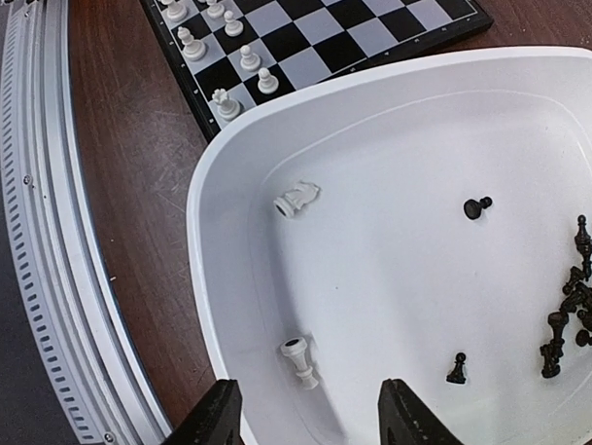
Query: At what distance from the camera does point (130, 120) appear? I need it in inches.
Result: 10.4 inches
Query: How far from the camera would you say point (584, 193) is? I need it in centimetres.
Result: 21.8 centimetres
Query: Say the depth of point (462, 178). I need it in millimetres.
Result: 232 millimetres
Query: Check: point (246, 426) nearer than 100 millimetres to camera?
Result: no
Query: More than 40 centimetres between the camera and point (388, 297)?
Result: no
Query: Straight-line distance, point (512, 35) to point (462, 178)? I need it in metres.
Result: 0.174 metres
